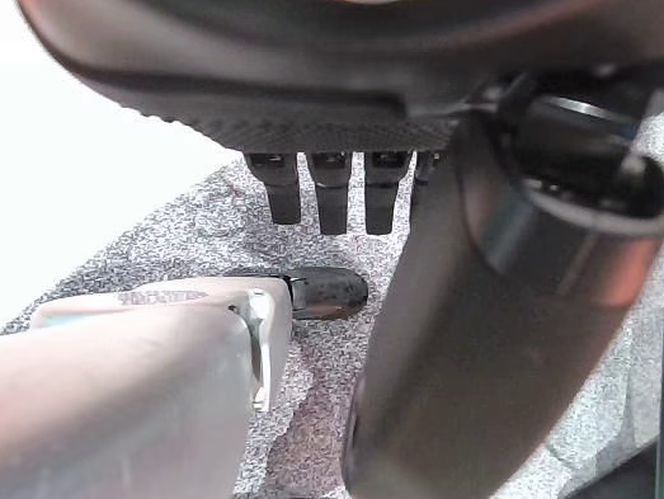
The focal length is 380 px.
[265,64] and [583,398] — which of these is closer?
[265,64]

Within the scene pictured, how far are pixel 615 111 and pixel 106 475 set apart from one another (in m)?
0.10

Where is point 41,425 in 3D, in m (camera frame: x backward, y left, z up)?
(-0.068, 0.050, -0.030)

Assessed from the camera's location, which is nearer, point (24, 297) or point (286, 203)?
point (286, 203)

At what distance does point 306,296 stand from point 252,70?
15.81 inches

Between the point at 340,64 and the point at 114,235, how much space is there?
489mm

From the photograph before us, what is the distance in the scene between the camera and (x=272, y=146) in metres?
0.09

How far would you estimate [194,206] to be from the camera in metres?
0.48

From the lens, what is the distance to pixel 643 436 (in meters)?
0.54

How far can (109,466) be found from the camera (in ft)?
0.24

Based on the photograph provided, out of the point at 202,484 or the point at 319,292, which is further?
the point at 319,292

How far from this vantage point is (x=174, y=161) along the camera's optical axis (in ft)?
1.58

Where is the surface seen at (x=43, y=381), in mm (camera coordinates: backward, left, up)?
(-83, 60, -28)

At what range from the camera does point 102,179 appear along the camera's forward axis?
0.47m

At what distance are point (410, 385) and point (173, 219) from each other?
0.46 metres

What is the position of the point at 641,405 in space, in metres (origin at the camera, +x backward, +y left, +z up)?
(-0.538, -0.447, -0.225)

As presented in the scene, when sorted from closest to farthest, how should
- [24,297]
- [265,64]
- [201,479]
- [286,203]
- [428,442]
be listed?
[265,64], [428,442], [201,479], [286,203], [24,297]

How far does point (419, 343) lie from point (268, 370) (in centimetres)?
14.5

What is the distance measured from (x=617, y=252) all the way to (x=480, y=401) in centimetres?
3.1

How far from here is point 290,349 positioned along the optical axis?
480 mm

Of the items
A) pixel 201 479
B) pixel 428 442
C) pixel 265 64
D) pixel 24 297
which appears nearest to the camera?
pixel 265 64

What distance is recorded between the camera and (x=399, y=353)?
66 mm

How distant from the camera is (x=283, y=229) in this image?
490 mm
